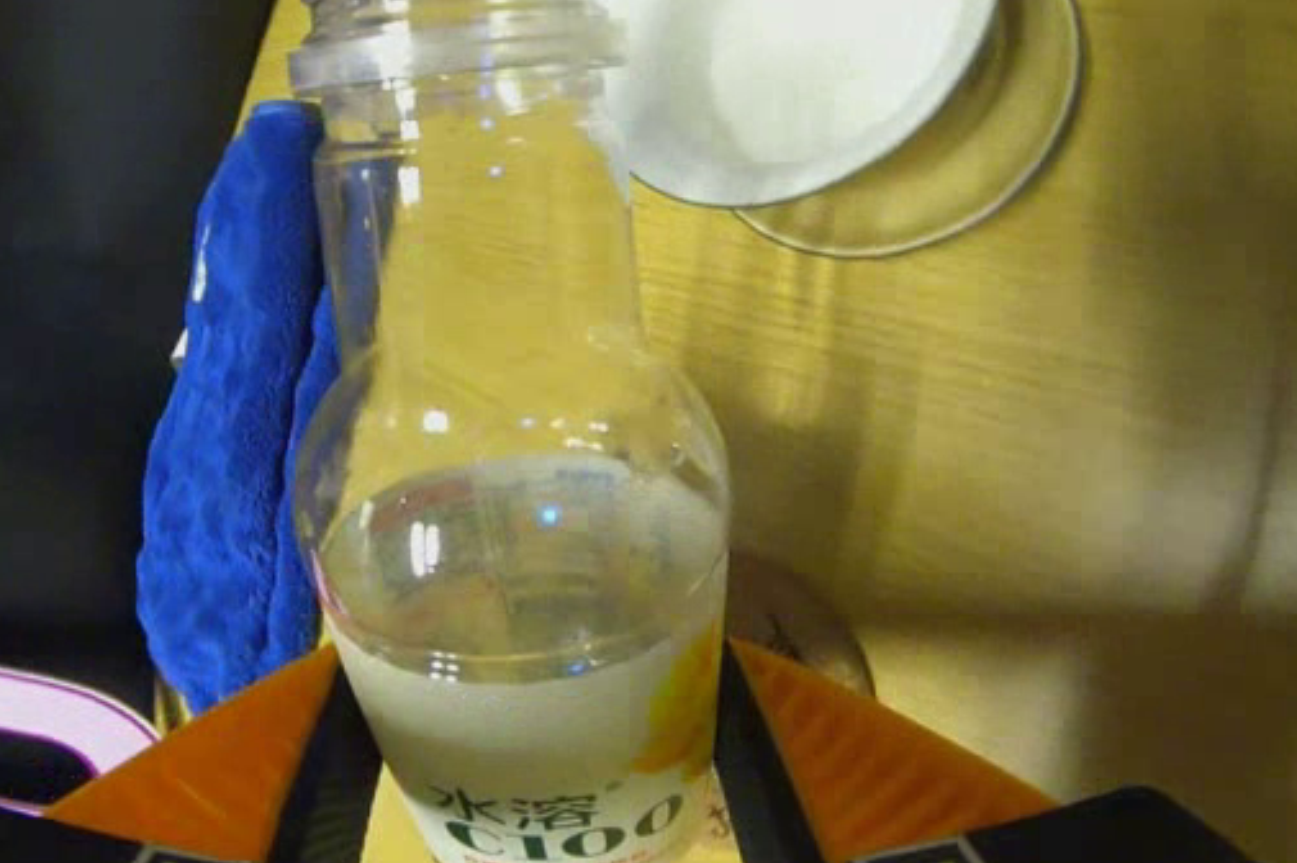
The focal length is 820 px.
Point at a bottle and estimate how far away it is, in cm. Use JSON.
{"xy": [507, 455], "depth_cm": 9.0}
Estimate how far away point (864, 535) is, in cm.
15.1
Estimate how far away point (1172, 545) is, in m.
0.107
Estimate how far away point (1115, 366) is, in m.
0.121
